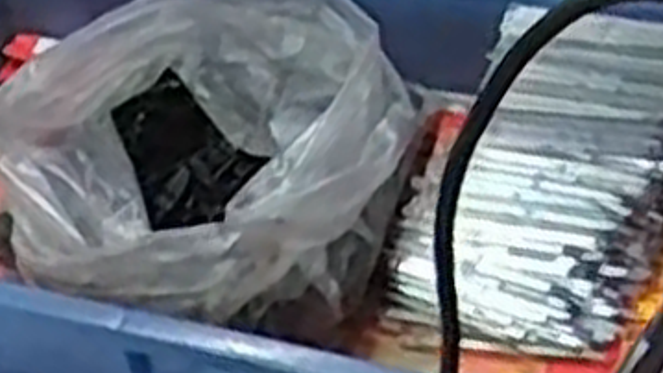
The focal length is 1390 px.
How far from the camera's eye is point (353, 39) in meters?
0.65

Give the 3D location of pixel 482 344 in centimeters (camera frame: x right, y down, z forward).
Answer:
(6.6, 7.0, 63.9)

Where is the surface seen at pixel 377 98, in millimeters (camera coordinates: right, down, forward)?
(20, -39, 628)

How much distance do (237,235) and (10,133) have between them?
0.14 meters

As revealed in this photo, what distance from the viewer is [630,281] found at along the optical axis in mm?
659

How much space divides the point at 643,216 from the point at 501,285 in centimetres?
7.7

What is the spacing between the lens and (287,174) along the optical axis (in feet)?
2.01

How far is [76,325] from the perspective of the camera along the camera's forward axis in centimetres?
57.6

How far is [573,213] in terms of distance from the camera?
67.2 centimetres

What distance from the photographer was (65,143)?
0.67 meters

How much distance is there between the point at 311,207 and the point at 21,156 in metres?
0.14

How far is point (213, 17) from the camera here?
656 millimetres

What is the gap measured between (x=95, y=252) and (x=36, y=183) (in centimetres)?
4.8

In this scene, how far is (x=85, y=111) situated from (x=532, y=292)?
229mm

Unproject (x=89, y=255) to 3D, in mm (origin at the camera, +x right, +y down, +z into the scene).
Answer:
(-105, 31, 601)

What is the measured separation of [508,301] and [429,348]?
4.2cm

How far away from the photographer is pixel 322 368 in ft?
1.79

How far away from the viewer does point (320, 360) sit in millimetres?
545
